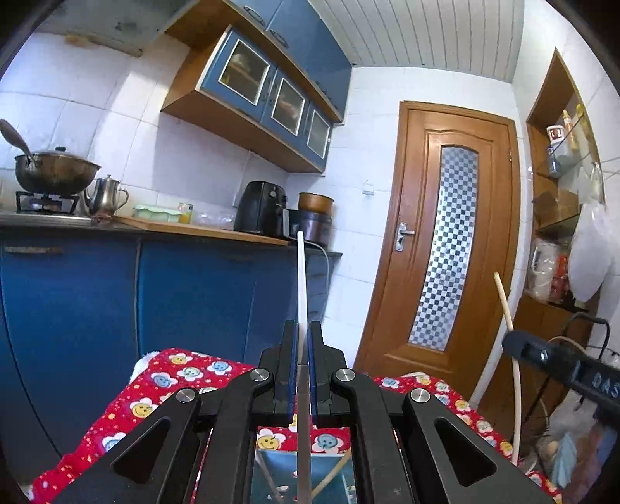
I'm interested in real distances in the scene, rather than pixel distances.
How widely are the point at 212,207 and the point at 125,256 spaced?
83.4 centimetres

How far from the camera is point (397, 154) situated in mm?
1369

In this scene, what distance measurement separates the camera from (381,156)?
1425mm

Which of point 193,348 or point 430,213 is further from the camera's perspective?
point 430,213

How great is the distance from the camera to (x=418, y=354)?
1314 millimetres

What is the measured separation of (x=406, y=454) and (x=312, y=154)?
1567 millimetres

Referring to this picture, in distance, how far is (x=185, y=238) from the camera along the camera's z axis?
59.0 cm

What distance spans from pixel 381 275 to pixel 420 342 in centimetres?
50.3

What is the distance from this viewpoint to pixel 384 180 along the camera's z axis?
1.425 metres

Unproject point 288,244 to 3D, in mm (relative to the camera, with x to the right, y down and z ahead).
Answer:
(-71, -89, 1009)

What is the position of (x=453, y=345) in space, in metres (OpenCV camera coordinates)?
(0.914, 0.491, 1.209)

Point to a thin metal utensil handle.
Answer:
[302, 279]

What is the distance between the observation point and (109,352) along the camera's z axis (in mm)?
424

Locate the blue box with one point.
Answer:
[333,477]

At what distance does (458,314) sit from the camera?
47.41 inches

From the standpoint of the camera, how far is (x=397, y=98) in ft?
4.399

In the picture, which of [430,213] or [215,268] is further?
[430,213]

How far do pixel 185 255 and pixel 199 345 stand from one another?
12.16 inches

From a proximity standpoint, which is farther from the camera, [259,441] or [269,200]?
[269,200]
